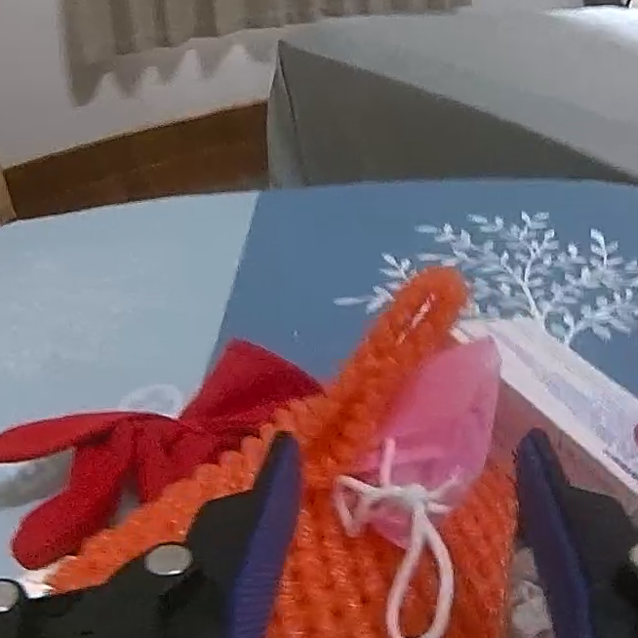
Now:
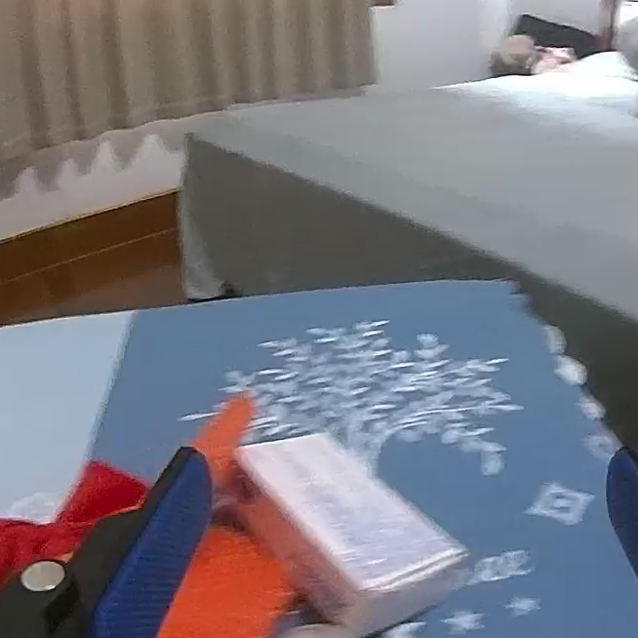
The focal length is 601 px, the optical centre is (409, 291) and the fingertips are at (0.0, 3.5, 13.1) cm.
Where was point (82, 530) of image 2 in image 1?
[223, 430]
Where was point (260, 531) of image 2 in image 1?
[496, 424]
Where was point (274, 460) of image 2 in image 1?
[496, 340]
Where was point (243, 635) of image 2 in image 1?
[487, 557]
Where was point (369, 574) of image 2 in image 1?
[633, 475]
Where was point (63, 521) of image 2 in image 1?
[199, 414]
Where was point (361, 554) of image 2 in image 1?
[617, 452]
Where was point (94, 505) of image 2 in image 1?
[238, 396]
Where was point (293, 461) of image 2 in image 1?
[510, 344]
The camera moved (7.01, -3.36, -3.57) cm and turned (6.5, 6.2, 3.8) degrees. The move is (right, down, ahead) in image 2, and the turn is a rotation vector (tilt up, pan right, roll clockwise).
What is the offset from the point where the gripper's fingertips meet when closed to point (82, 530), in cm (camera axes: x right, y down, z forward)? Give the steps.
Match in image 1: (223, 430)
Lens distortion: too large to triangulate
Estimated depth ≈ 25.0 cm
Right of the camera ≈ -16.3 cm
Down from the camera ≈ 11.9 cm
Offset = (right, down, depth) − fingertips = (-16.3, 11.9, 25.0) − (0.0, 3.5, 13.1) = (-16.3, 8.4, 11.9) cm
Would the fingertips close on that exact spot? no
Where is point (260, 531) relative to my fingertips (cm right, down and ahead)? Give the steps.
Match in image 1: (496, 424)
Lens distortion: too large to triangulate
Estimated depth ≈ 23.8 cm
Right of the camera ≈ -6.4 cm
Down from the camera ≈ 10.3 cm
Offset = (right, down, depth) − fingertips = (-6.4, 10.3, 23.8) − (0.0, 3.5, 13.1) = (-6.4, 6.8, 10.7) cm
Would the fingertips close on that exact spot? no
